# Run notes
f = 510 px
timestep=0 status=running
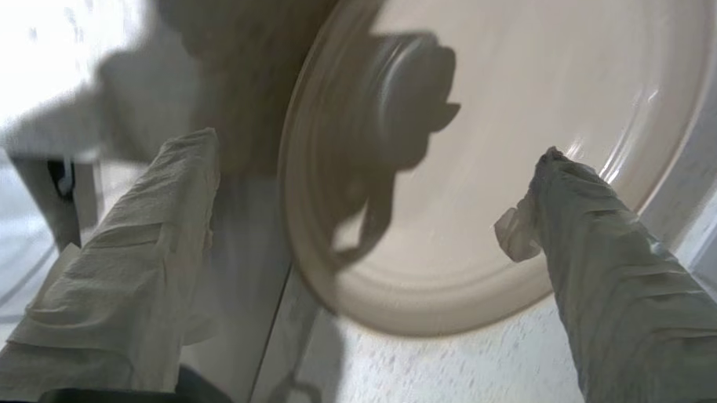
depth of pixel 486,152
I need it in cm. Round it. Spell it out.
twenty-four centimetres

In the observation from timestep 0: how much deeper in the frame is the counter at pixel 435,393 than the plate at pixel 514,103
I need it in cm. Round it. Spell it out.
ten centimetres

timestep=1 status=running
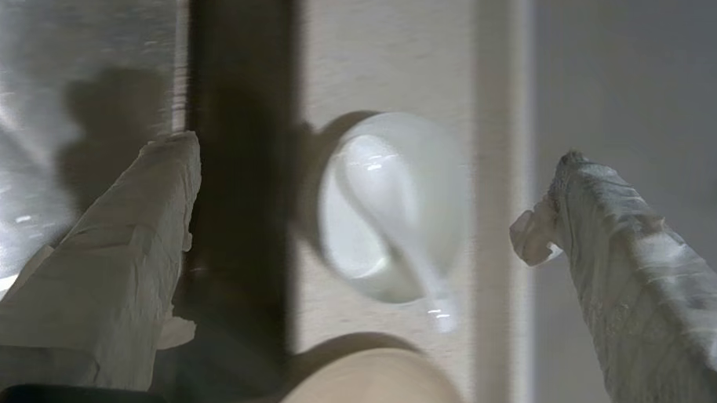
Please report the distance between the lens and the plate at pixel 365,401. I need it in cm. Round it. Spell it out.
thirty-five centimetres

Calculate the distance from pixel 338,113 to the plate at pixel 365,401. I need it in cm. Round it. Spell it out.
twenty centimetres

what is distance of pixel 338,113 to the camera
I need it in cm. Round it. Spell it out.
thirty-five centimetres

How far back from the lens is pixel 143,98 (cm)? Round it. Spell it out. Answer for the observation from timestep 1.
forty-seven centimetres

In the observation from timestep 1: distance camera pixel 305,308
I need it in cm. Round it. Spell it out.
thirty-four centimetres

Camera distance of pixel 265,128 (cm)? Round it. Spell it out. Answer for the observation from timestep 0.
eighteen centimetres

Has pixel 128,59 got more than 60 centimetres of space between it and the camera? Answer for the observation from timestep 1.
no

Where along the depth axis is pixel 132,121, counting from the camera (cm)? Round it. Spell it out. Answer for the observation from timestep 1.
forty-six centimetres

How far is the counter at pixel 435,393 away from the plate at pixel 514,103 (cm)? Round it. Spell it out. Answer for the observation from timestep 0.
nineteen centimetres

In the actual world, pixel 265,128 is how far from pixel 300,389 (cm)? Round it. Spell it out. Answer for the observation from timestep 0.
sixteen centimetres

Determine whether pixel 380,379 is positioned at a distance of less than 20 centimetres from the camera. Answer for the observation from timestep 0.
no

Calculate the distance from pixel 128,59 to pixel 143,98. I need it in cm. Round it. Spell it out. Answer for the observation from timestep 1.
four centimetres

